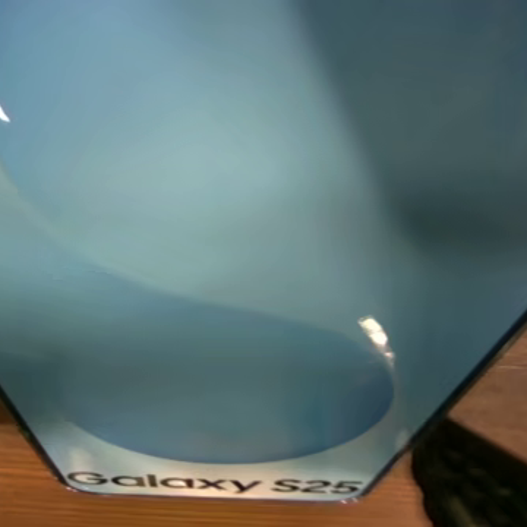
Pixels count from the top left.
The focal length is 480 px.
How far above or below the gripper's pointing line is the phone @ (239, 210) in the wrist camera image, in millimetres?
55 up

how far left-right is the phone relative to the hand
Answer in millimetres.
5 right

